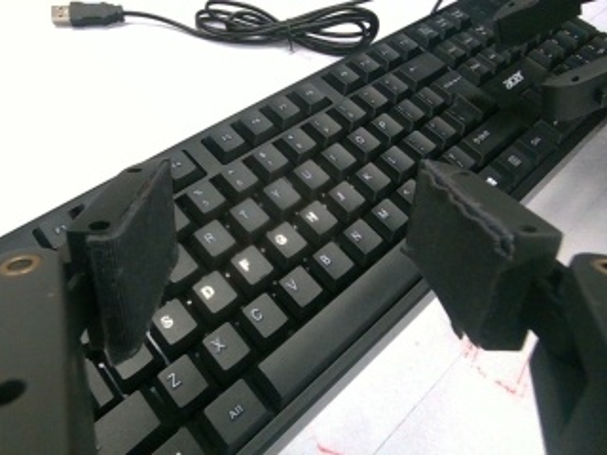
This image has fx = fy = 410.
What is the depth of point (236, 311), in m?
0.16
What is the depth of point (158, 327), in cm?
15.0
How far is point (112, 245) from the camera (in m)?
0.07
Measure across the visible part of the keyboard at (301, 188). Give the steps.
True size ≈ 12.7 cm
Opposite edges: (230, 117), (416, 303)
Apparent size = sqrt((416 - 230)^2 + (303 - 117)^2) = 263 px
